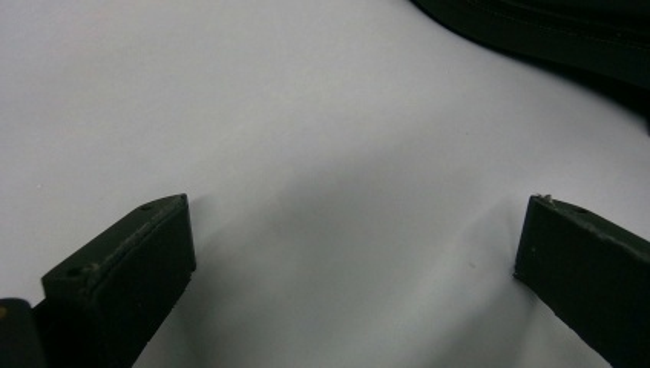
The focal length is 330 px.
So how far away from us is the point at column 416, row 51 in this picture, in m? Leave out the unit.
0.14
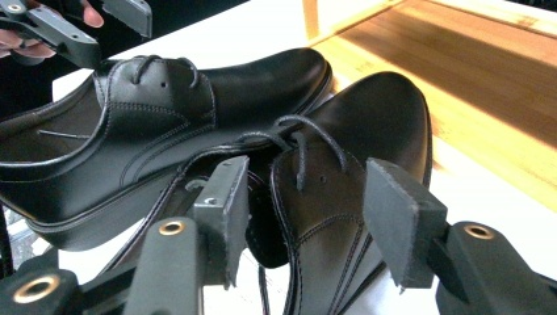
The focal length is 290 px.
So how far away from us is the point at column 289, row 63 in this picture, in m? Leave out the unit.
0.26
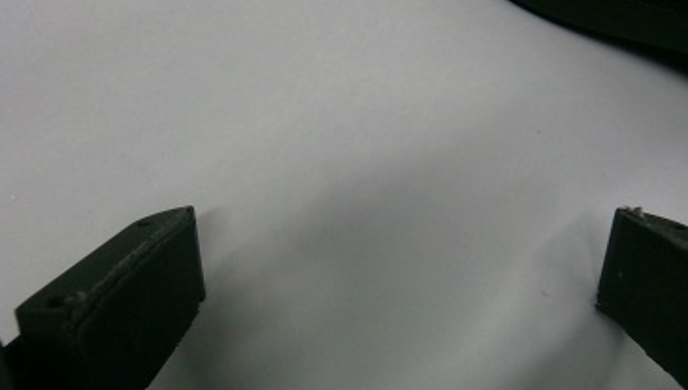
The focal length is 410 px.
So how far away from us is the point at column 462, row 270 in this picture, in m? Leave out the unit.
0.11
